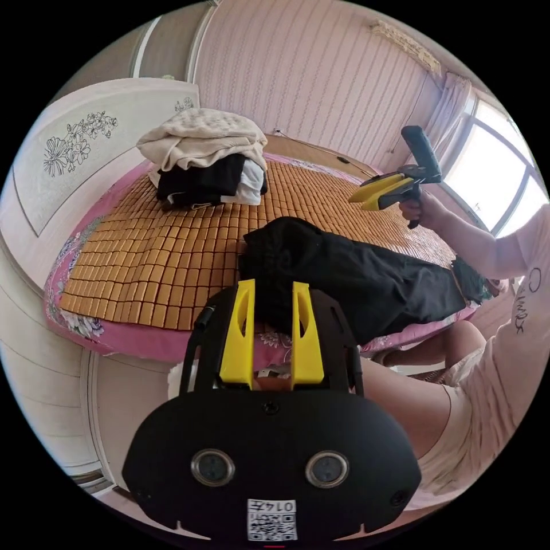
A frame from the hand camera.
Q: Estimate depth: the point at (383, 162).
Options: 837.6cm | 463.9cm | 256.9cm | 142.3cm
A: 142.3cm
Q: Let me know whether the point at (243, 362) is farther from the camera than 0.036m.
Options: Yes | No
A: Yes
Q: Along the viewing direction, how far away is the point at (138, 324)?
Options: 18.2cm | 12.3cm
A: 18.2cm
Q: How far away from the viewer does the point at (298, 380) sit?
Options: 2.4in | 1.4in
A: 2.4in
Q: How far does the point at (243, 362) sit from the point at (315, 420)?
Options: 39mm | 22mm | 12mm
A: 39mm
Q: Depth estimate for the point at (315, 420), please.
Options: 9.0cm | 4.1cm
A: 4.1cm
